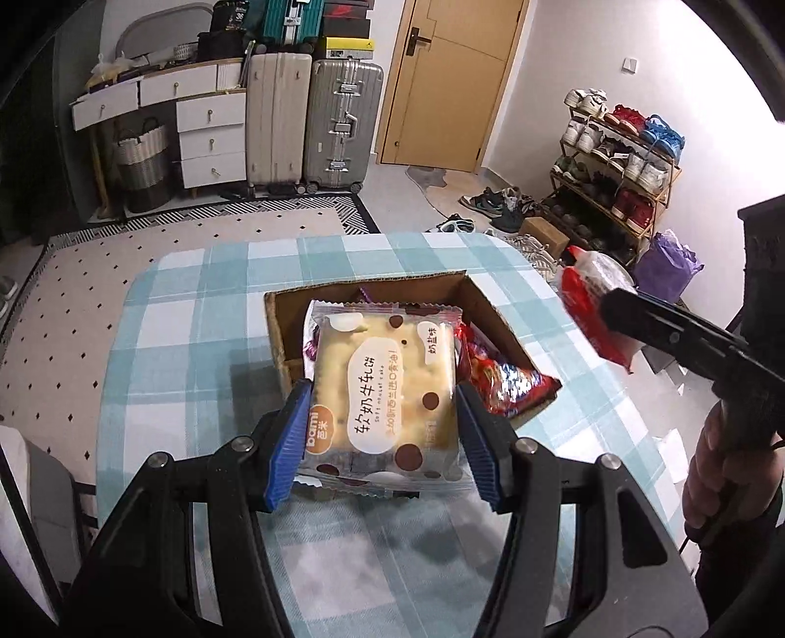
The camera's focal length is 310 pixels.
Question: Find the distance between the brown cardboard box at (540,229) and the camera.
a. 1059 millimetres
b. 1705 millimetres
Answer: b

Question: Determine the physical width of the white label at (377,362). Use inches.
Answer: 0.8 inches

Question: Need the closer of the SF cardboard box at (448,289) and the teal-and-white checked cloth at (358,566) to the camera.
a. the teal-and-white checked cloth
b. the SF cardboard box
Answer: a

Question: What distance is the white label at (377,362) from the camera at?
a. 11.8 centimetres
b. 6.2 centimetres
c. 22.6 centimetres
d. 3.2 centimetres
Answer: a

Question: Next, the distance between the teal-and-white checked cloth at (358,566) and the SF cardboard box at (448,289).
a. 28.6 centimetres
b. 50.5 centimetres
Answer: a

